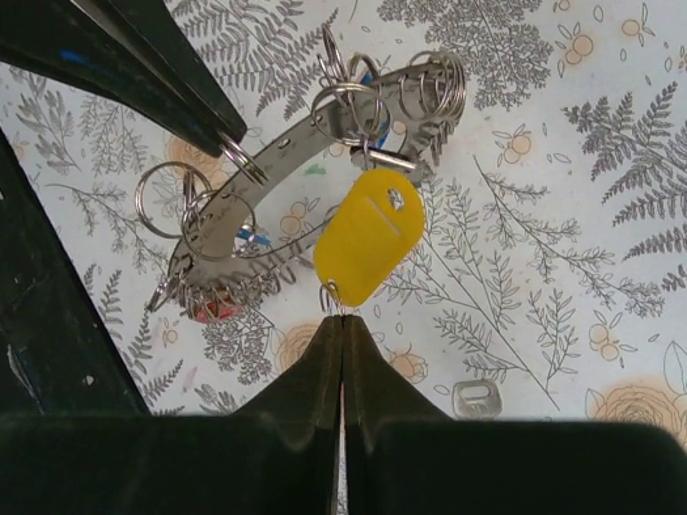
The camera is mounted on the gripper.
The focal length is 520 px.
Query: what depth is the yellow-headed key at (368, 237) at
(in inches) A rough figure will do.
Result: Close to 5 in.
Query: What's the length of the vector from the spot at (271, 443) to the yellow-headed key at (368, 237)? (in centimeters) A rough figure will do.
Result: I get 10 cm.
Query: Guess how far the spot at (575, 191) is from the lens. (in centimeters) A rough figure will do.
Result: Maybe 26 cm.
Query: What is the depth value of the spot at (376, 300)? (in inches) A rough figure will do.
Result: The camera is 11 in from the spot at (376, 300).
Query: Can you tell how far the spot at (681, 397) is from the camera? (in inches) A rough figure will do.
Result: Roughly 10 in from the viewpoint.
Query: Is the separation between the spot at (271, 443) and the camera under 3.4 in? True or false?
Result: true
